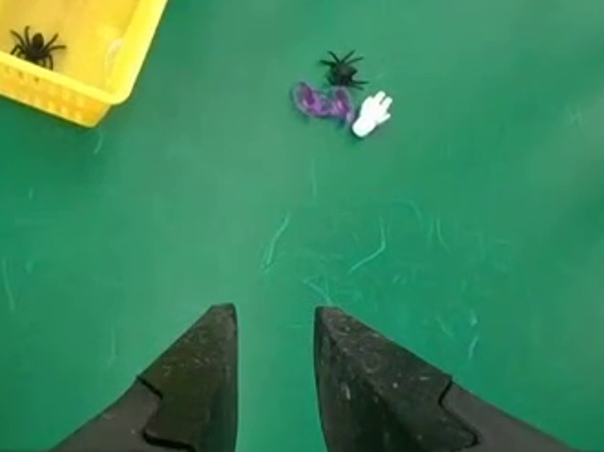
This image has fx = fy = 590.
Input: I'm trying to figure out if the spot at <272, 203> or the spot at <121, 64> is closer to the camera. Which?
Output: the spot at <121, 64>
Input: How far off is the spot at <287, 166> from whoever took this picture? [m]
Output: 0.355 metres
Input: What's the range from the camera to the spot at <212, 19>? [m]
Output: 0.366 metres
